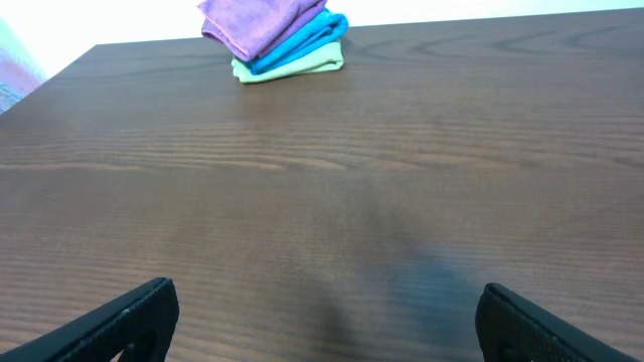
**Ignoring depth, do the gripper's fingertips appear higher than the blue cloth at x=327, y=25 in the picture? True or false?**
False.

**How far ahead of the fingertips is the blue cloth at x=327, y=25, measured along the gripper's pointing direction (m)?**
The approach depth from the fingertips to the blue cloth at x=327, y=25 is about 0.419 m.

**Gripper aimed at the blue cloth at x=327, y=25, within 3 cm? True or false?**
False

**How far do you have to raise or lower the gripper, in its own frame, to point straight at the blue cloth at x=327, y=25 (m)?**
The up/down offset of the blue cloth at x=327, y=25 from the tool axis, in the gripper's own frame, is 0.068 m up.

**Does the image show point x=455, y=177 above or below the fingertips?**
Point x=455, y=177 appears above the fingertips in the image.

